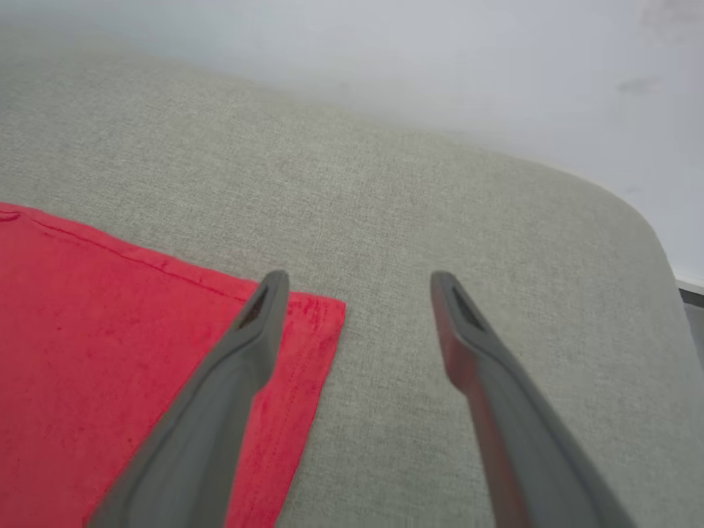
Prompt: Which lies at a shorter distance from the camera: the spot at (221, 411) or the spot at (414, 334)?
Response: The spot at (221, 411).

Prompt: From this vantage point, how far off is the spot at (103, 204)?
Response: Approx. 8.9 inches.

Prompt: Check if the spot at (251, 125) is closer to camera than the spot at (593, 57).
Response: Yes.

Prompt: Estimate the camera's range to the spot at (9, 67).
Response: Approx. 11.4 inches.

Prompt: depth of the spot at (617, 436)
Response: Approx. 8.2 inches.

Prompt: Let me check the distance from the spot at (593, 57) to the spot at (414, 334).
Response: Approx. 16.2 inches.

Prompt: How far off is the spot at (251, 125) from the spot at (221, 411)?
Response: Approx. 10.7 inches.

